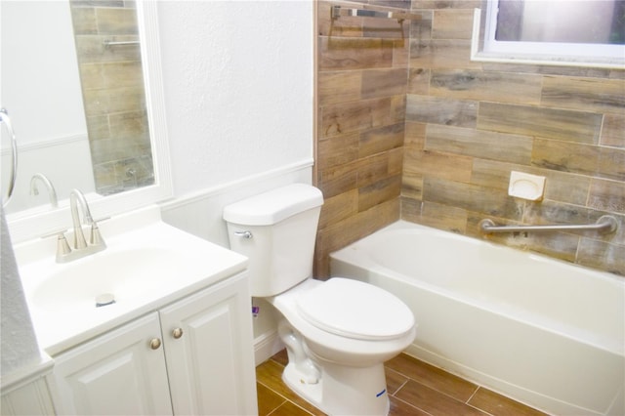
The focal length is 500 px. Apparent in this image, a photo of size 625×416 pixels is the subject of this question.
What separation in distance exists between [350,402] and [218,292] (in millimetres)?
871

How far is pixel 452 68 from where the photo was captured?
8.42ft

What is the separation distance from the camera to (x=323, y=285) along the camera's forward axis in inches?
81.9

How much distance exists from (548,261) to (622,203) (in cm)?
44

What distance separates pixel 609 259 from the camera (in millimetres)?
2330

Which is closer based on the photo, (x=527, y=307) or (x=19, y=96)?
(x=19, y=96)

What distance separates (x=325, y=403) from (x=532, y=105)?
1647mm

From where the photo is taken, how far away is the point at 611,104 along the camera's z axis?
2164 mm

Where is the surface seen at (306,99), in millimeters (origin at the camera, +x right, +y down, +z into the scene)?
(-28, -479, 2205)

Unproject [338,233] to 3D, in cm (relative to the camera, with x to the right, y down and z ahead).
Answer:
(13, 13, 255)

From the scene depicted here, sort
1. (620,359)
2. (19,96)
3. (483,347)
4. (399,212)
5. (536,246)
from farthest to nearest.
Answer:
1. (399,212)
2. (536,246)
3. (483,347)
4. (620,359)
5. (19,96)

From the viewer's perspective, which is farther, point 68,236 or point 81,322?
point 68,236

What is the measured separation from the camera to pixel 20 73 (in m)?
1.38

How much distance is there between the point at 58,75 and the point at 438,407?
1854 mm

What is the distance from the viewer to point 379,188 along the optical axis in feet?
9.05

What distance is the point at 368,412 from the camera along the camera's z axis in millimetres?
1983

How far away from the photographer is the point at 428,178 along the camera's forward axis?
112 inches

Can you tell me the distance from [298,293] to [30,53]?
50.1 inches

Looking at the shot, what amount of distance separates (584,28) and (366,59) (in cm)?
98

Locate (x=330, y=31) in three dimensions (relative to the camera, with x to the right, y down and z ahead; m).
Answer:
(0.08, -0.77, 2.18)

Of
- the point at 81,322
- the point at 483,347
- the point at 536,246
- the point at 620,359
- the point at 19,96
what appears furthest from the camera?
the point at 536,246

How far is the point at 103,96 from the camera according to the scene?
1587mm

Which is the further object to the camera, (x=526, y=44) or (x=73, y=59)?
(x=526, y=44)
